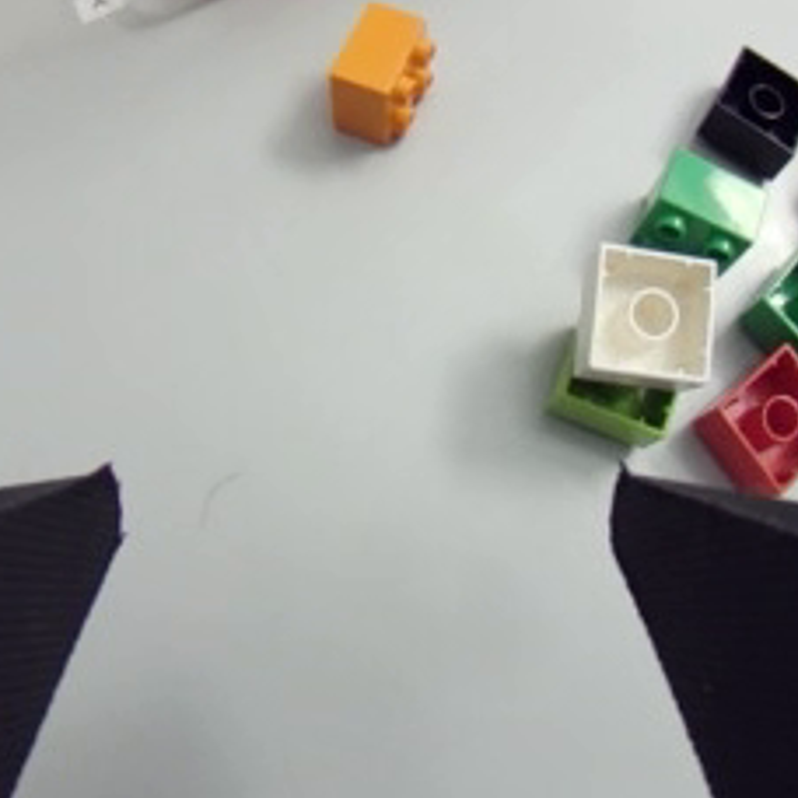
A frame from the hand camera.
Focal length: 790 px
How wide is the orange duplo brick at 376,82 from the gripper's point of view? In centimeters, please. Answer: Roughly 2.7 centimeters.
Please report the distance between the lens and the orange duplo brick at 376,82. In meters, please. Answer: It's 0.226 meters away.
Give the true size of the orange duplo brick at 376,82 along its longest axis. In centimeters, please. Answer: About 4.3 centimeters, I think.
